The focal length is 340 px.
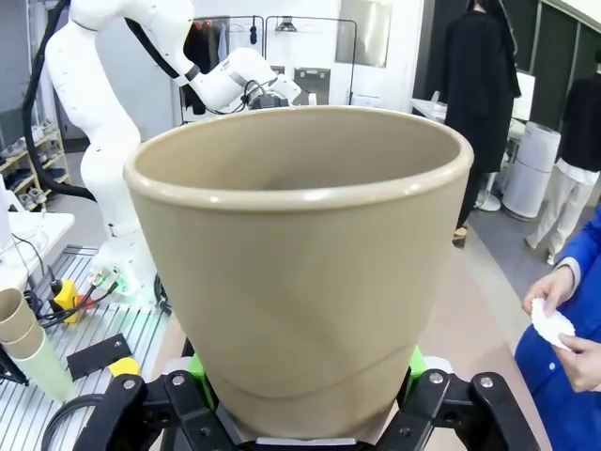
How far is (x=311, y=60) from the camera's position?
11.646 ft

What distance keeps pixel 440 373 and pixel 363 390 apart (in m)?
0.032

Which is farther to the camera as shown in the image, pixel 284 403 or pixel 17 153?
pixel 17 153

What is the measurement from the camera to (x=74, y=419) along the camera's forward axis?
0.471 meters

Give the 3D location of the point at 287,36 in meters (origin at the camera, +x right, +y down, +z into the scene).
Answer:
(-0.195, -2.218, 3.371)

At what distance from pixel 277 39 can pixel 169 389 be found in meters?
3.984

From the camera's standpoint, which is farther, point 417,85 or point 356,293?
point 417,85

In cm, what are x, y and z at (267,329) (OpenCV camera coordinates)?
(-0.7, 1.8, 6.4)

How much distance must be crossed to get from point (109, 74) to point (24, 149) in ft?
5.579

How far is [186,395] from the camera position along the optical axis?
0.289ft

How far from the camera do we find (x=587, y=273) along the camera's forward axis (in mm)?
482

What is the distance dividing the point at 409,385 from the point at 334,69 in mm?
4041

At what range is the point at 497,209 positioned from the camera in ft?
9.144

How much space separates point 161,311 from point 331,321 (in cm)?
77.1

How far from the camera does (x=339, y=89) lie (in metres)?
3.768

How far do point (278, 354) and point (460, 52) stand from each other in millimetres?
2250

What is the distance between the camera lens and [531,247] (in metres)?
2.299

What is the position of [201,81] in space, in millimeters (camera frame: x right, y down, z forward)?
(-249, -367, 735)

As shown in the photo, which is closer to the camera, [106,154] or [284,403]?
[284,403]

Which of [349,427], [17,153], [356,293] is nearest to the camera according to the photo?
[356,293]

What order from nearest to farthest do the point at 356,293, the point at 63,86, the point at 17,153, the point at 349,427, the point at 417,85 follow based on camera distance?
the point at 356,293
the point at 349,427
the point at 63,86
the point at 17,153
the point at 417,85

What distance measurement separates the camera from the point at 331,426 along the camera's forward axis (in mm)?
87

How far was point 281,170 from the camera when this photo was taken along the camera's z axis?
0.398ft
